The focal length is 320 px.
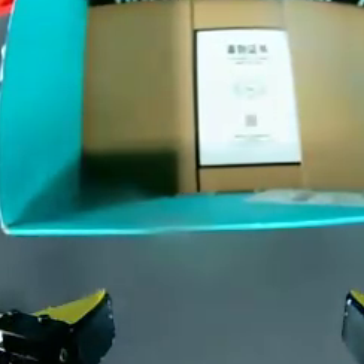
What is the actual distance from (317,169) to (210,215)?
16.9cm

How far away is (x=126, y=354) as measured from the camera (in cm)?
36.2

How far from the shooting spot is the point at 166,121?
1.161 feet

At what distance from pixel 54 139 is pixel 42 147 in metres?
0.024

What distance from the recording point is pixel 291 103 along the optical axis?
13.14 inches

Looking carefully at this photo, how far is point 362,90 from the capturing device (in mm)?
319

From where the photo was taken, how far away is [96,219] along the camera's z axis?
0.772 feet

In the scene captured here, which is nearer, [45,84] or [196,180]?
[45,84]

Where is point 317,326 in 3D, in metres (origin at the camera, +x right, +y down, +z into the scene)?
(0.157, 0.175, 0.328)

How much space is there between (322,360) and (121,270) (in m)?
0.277

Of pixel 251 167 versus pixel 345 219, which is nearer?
pixel 345 219

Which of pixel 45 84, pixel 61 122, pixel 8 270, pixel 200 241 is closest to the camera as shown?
pixel 45 84

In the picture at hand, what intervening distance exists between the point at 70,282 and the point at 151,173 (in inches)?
6.89

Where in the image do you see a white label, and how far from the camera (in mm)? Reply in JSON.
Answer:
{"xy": [245, 96], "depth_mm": 342}

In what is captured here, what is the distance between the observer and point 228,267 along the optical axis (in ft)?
1.127

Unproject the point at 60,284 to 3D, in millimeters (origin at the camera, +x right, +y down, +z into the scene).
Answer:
(-161, 129, 375)

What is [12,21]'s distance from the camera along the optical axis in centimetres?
21.7

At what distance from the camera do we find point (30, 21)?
0.243 m
